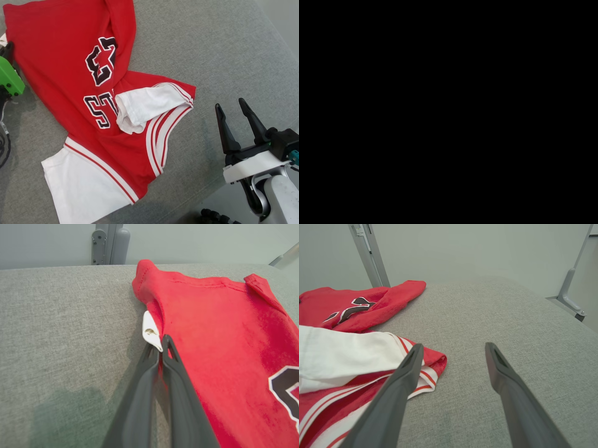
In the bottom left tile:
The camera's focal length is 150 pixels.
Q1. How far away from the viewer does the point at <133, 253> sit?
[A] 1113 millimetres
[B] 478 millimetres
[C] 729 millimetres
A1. B

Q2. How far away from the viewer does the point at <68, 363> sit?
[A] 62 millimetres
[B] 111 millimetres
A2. B

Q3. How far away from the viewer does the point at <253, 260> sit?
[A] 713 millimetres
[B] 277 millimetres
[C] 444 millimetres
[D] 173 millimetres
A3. A

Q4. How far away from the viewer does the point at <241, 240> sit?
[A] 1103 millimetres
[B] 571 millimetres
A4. B

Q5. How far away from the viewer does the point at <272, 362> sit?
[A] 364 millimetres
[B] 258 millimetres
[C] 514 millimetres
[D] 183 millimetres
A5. D

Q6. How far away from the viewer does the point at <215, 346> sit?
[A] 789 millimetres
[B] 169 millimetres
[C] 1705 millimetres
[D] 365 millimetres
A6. B

